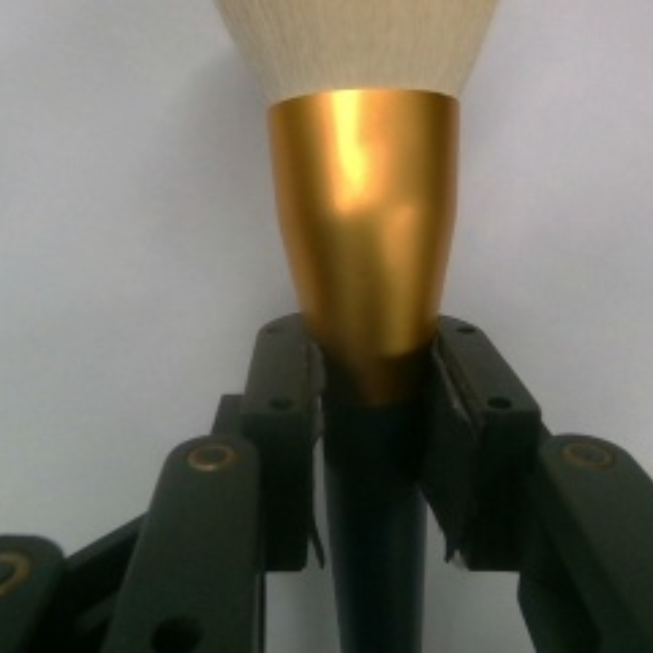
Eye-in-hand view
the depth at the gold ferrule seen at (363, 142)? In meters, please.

roughly 0.071 meters

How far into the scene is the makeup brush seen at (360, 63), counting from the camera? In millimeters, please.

roughly 68 millimeters

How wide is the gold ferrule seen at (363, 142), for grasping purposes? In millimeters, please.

roughly 21 millimeters

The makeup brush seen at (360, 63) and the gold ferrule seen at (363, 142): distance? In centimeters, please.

roughly 0.9 centimeters

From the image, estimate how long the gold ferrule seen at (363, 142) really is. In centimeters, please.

roughly 4.0 centimeters

